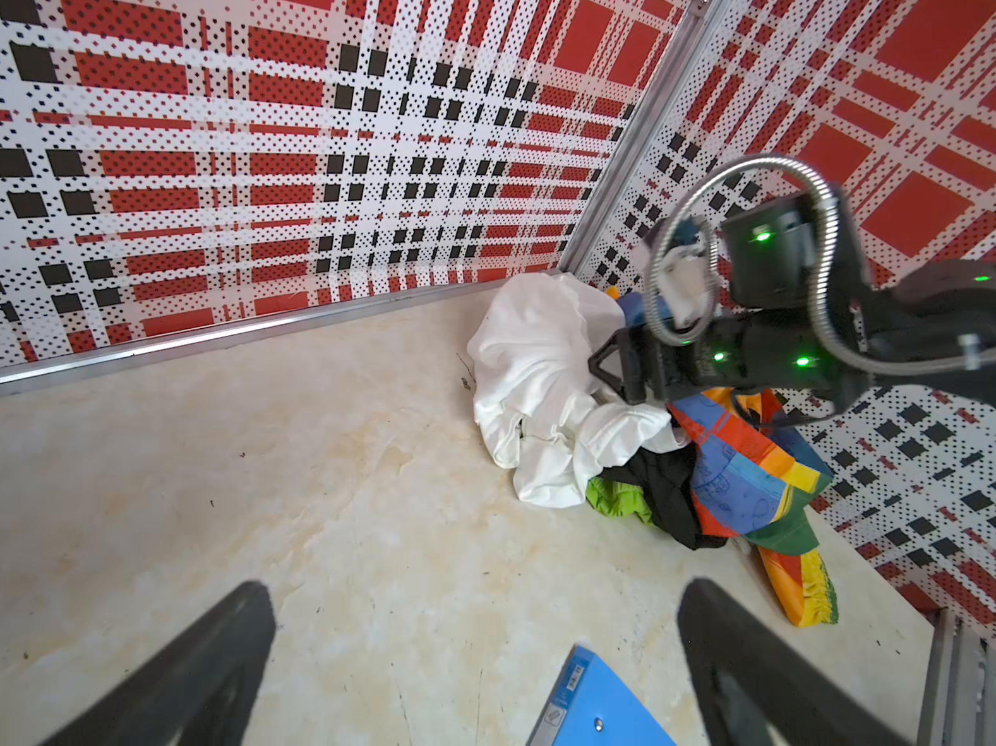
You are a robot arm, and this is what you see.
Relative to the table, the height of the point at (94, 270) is 6.4 centimetres.
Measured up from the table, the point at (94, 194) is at 13.8 centimetres.
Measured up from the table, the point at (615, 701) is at 1.6 centimetres.
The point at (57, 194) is 13.9 centimetres above the table.
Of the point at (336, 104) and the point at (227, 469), the point at (336, 104) is higher.
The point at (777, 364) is 26.3 centimetres above the table.
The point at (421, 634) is 0.0 centimetres above the table.
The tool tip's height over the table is 29.4 centimetres.
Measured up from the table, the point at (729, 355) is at 24.2 centimetres.
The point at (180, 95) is 22.1 centimetres above the table.
